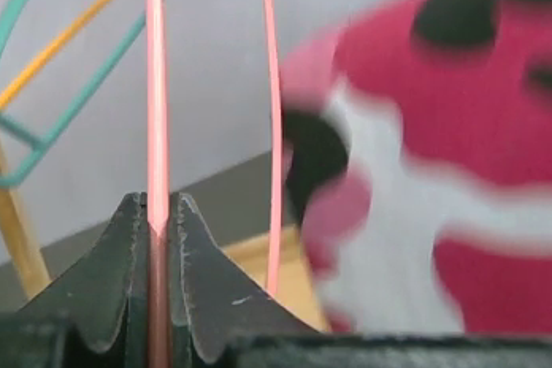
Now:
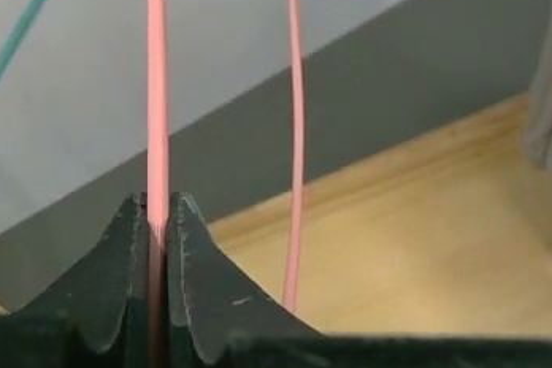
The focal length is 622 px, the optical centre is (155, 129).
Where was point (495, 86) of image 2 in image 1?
hidden
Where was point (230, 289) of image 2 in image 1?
on the gripper
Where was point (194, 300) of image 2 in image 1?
on the gripper
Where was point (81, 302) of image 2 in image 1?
on the gripper
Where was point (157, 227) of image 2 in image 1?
on the gripper
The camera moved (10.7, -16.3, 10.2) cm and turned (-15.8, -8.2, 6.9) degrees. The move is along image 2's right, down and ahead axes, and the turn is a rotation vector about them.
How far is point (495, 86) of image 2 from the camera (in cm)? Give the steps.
Same point in image 1: hidden, so can't triangulate
Estimated depth ~ 66.9 cm
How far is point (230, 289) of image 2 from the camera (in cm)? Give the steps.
Same point in image 1: it moves with the camera, so can't triangulate
Estimated depth ~ 9.0 cm
